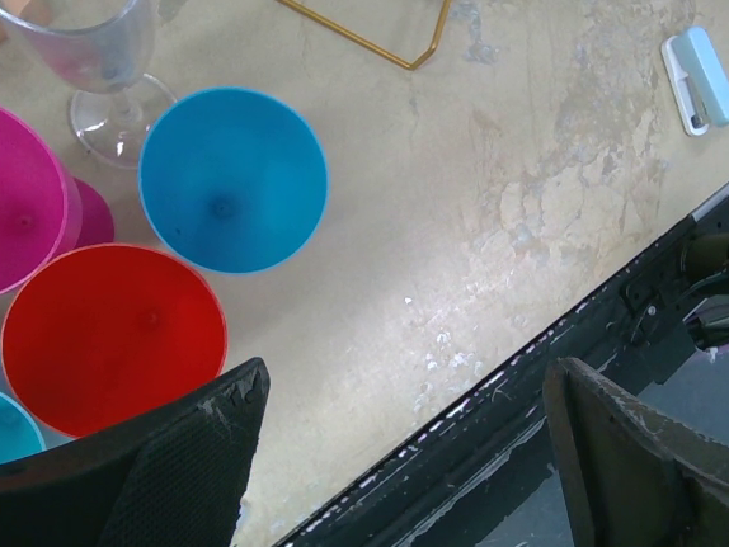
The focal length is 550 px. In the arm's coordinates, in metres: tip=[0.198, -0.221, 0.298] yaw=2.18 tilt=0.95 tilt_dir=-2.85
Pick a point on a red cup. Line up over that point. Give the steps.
Red cup: pixel (73, 363)
Where the gripper would land: (278, 328)
Offset right in the picture ≈ -0.107 m
Offset up in the picture ≈ -0.010 m
Picture right, in the arm's axes = (cos(yaw), sin(yaw)) = (cos(2.18), sin(2.18)) = (-0.572, 0.820)
Picture up, in the arm's axes = (-sin(yaw), cos(yaw)) = (-0.820, -0.572)
Move = offset right * picture right + offset up * picture up = -0.107 * (-0.572, 0.820) + (-0.010) * (-0.820, -0.572) = (0.069, -0.082) m
Target = tip + move = (0.198, -0.221) + (0.069, -0.082) = (0.267, -0.303) m
Length of the move = sqrt(0.069^2 + (-0.082)^2) = 0.107 m
Lined up before moving (within 0.02 m)? 0.107 >= 0.02, so no
